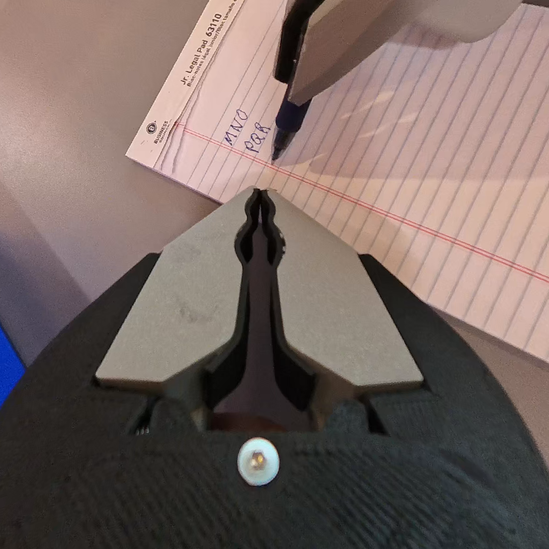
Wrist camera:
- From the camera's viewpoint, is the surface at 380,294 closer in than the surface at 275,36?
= Yep
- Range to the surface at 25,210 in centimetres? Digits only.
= 19.1
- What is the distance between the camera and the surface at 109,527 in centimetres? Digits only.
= 4.8
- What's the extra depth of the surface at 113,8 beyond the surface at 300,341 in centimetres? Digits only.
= 11.1
